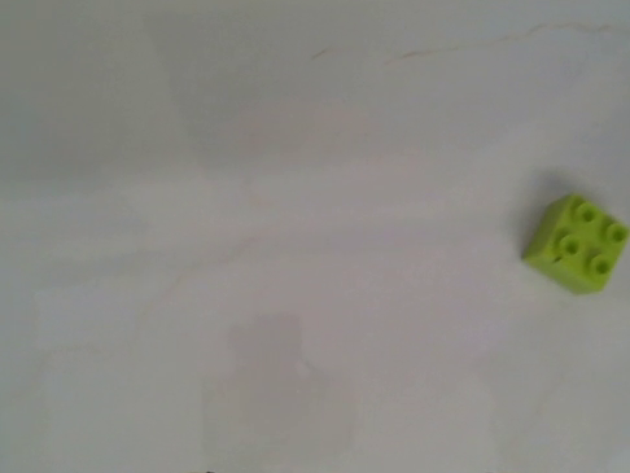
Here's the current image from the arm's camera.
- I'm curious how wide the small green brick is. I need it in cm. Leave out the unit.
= 3.5
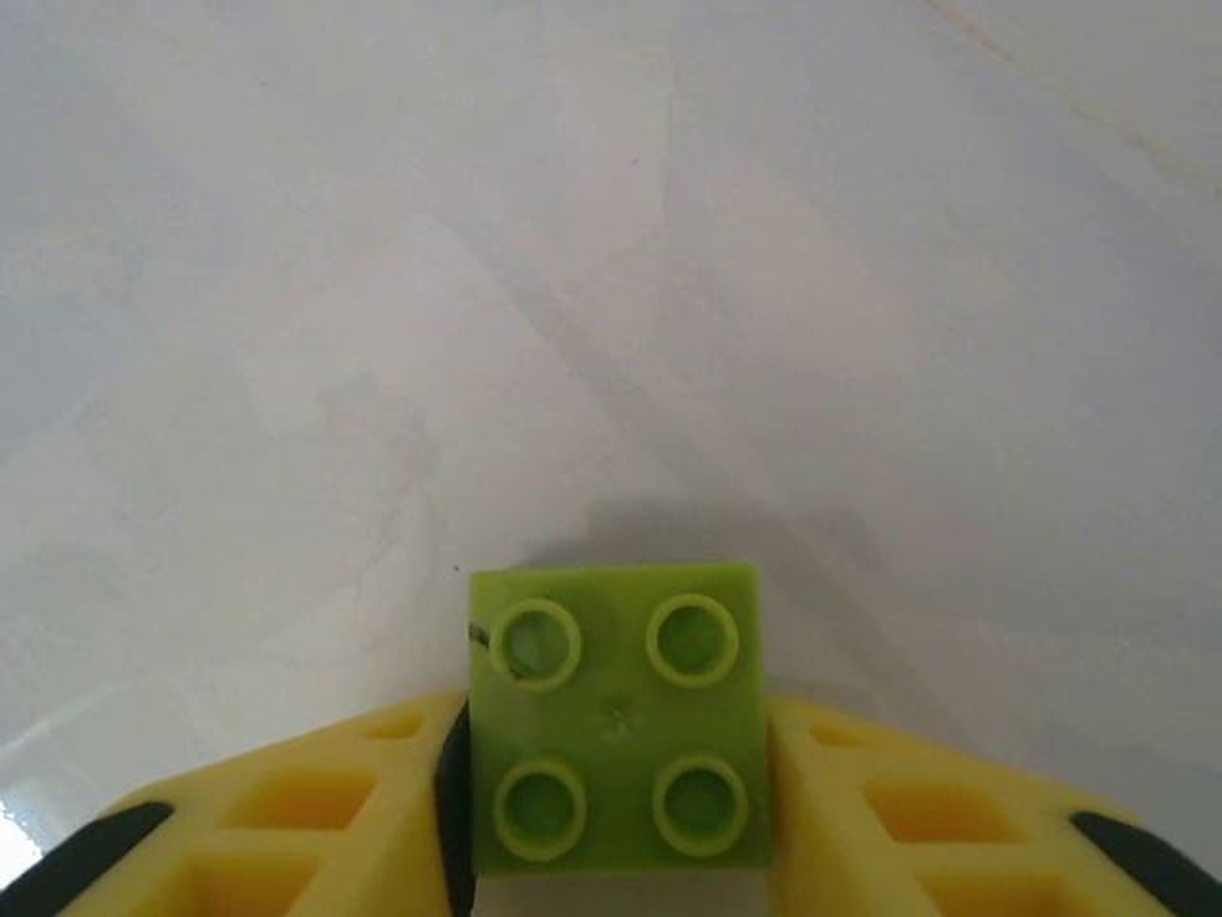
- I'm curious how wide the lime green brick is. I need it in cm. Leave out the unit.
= 3.1
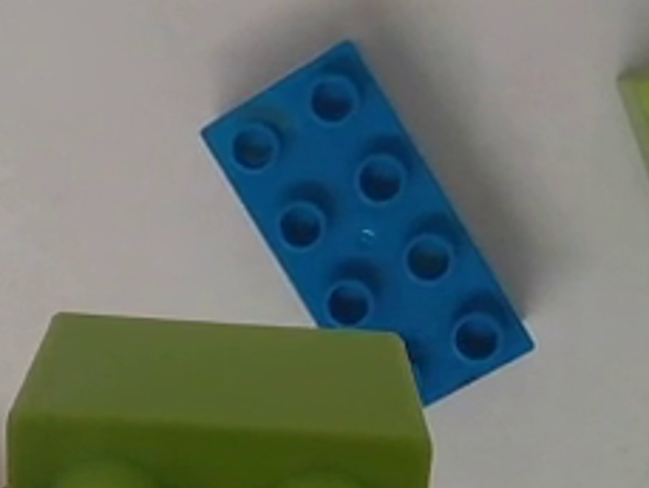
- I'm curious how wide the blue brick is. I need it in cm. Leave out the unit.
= 3.2
